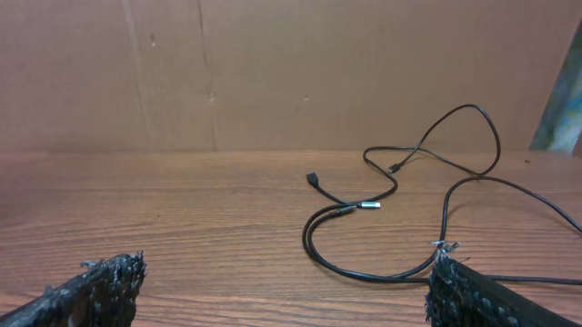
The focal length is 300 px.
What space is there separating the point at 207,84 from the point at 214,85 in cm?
1.3

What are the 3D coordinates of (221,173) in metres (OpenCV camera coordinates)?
(-0.122, 0.021, 0.540)

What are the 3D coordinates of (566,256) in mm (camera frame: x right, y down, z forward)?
(320, 109, 338)

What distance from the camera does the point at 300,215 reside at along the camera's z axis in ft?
1.383

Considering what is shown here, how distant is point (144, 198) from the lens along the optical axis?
18.57 inches

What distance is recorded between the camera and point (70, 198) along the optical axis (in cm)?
47.7

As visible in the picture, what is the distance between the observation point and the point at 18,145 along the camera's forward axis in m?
0.660

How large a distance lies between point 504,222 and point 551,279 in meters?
0.100

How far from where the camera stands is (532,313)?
0.061m

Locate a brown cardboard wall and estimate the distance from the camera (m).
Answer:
(272, 74), 0.570 m

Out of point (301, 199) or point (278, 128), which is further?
point (278, 128)

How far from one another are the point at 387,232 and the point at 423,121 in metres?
0.310

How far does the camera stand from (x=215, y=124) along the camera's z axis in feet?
2.028

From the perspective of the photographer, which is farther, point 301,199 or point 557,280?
point 301,199

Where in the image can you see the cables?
(365, 276)

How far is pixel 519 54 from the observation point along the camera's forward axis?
533 millimetres

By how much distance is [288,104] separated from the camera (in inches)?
23.36

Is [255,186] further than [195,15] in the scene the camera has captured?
No

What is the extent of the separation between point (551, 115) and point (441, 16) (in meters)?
0.306
